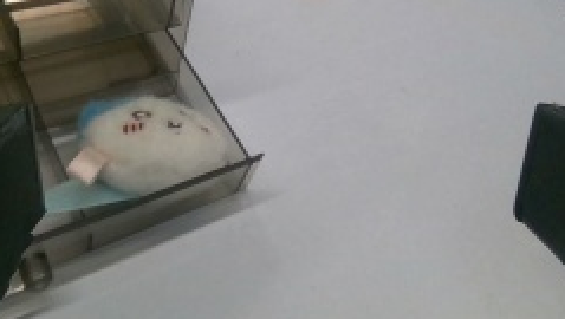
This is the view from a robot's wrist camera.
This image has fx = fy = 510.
Q: What's the length of the vector from the small white plush toy seen at (152, 145) to point (280, 119)?
A: 4.0 inches
Q: Guess how far point (280, 119) is from the lens.
A: 11.3 inches
Q: Could you figure out which of the small white plush toy seen at (152, 145) and point (395, 171) is farther away?
A: Point (395, 171)
Q: Say the depth of point (502, 171).
A: 12.3 inches
Q: Which is farther from the spot the photo was taken from, point (17, 10) or point (518, 301)?
A: Point (518, 301)
